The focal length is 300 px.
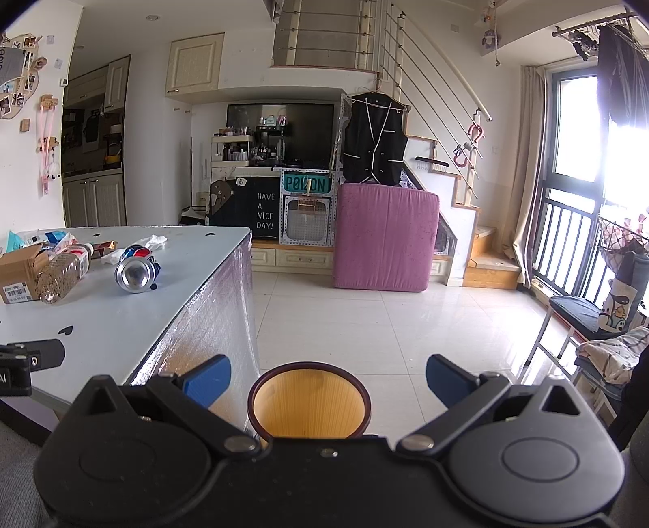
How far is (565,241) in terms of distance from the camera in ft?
6.703

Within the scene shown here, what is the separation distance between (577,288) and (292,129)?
2.802m

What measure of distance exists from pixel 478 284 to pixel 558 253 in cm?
84.8

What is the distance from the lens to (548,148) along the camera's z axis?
2.135 metres

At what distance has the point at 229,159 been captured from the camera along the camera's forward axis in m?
2.207

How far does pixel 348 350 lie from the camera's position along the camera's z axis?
5.222 feet

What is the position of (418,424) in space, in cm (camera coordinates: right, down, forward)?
(36.5, 60.1, 113.1)

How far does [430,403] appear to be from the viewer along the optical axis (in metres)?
1.246

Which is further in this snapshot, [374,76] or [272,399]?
[374,76]

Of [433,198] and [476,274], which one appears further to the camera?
[476,274]

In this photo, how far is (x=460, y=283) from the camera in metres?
2.470

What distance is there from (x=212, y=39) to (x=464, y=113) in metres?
2.071

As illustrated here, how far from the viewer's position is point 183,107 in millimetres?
2145

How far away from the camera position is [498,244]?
2.767 meters

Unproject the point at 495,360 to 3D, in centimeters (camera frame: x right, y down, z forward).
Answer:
(95.0, 46.1, 152.4)

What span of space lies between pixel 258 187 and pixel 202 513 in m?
2.420

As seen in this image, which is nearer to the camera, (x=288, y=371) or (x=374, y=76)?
(x=288, y=371)
